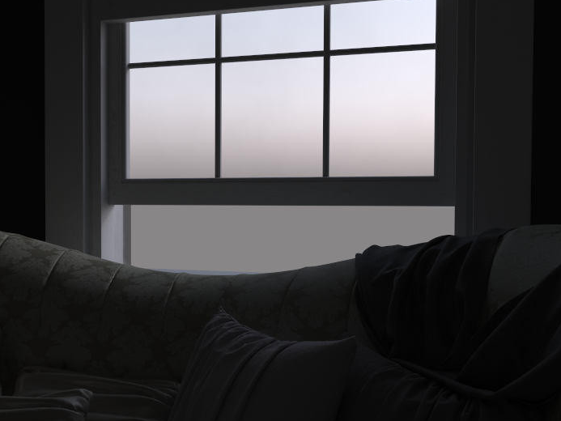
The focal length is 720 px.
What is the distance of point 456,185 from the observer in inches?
94.4

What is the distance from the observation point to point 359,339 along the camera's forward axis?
1.87 metres

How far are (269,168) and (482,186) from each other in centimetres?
79

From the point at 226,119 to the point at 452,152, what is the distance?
86 cm

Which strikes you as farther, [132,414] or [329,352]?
[132,414]

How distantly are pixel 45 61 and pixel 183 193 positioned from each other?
0.78 m

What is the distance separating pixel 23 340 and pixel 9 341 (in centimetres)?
5

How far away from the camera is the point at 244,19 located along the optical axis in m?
2.73

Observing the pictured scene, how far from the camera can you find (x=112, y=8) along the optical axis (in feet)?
9.24

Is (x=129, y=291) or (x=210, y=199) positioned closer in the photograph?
(x=129, y=291)

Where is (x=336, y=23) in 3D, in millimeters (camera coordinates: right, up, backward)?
(202, 673, -2612)

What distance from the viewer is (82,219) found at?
2.83 metres

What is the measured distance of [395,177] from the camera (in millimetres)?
2518

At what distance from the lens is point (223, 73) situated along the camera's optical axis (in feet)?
9.03

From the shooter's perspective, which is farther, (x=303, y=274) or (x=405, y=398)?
(x=303, y=274)

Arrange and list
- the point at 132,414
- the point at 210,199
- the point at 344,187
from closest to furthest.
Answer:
the point at 132,414
the point at 344,187
the point at 210,199

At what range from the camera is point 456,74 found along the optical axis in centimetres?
245

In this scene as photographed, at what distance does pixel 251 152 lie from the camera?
2.72 metres

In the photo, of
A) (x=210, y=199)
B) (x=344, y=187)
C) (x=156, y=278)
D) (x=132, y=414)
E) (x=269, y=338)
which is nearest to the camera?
(x=269, y=338)

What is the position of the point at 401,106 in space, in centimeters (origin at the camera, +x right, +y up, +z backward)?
(43, 37, -253)

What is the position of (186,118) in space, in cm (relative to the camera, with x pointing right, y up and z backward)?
(-36, 36, -280)

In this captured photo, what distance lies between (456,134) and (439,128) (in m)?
0.08

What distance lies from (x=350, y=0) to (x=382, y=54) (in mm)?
219
